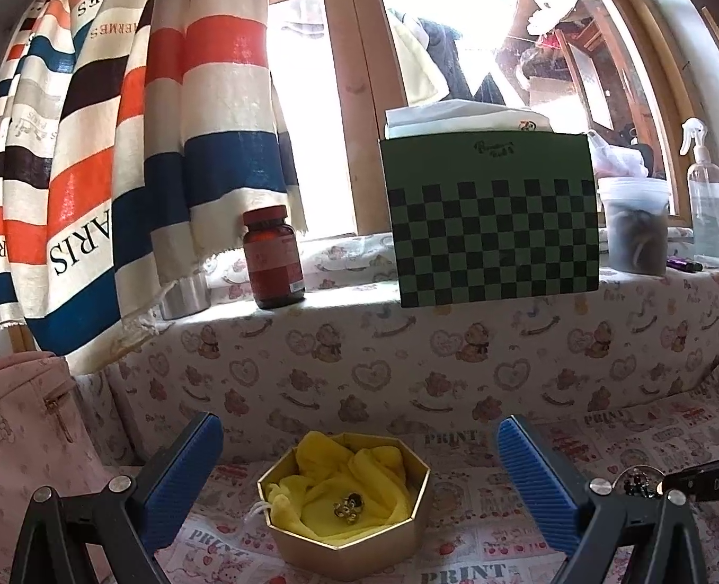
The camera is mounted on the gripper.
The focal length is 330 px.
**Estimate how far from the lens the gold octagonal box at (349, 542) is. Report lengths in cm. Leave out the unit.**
14.3

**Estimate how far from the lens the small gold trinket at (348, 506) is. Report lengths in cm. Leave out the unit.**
20.2

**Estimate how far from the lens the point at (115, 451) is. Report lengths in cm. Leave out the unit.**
35.1

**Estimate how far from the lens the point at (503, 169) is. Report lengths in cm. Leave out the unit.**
21.5

